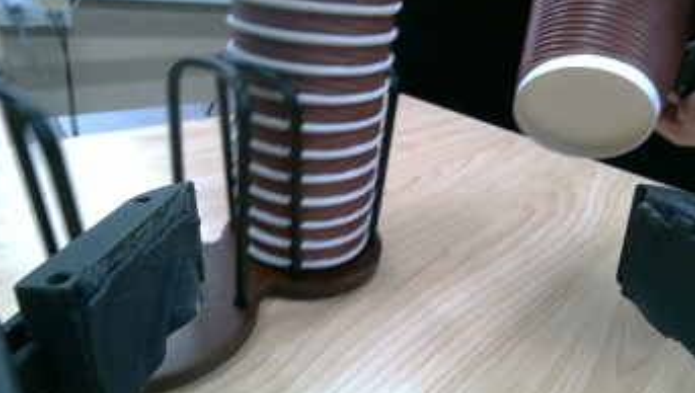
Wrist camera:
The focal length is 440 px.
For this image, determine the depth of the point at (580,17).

18.1cm

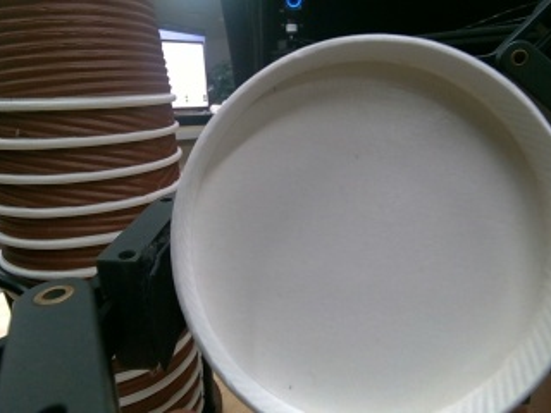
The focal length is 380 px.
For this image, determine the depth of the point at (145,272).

7.5cm

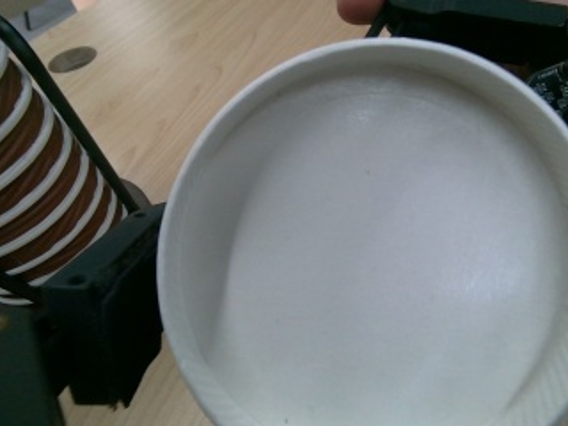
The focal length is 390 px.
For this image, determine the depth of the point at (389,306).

6.7cm

